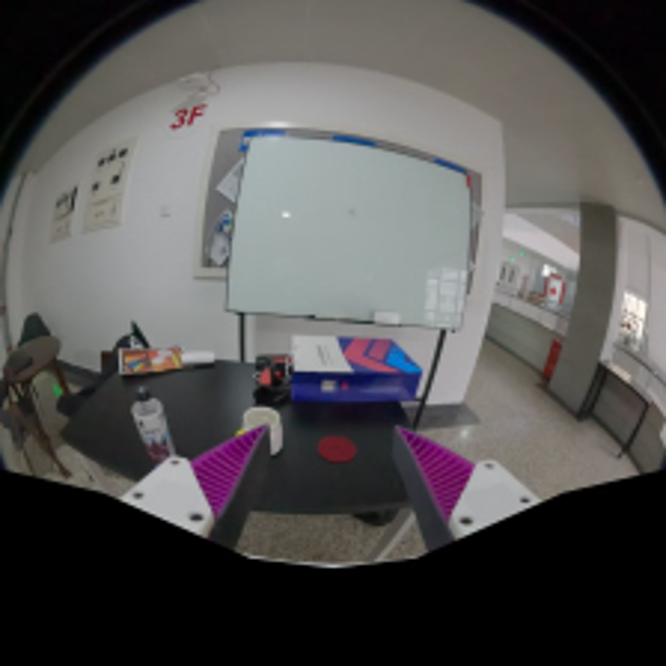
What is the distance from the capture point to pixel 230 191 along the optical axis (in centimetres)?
131.2

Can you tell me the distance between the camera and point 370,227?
1140 millimetres

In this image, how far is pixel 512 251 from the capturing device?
12.741ft

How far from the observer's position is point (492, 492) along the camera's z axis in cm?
7.1

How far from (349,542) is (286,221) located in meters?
1.541

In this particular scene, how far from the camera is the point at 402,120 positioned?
122.4cm

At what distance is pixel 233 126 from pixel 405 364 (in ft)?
5.500

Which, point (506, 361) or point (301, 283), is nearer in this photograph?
point (301, 283)

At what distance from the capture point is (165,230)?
1.342 meters

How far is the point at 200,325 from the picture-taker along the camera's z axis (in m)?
1.594

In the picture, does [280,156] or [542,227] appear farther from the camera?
[542,227]

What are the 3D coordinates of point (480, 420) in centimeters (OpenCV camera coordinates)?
(130.5, 78.8, 195.2)

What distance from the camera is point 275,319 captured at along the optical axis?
1.581 metres

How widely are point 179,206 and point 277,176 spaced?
780 mm

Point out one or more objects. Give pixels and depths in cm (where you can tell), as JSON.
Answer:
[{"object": "chair", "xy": [37, 355]}, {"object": "whiteboard", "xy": [352, 230], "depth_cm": 113.4}, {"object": "tabletop", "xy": [209, 408], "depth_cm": 63.6}]

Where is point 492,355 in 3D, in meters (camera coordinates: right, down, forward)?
(2.544, 0.372, 3.612)

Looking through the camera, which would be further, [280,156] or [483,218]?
[483,218]

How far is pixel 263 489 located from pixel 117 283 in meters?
1.878
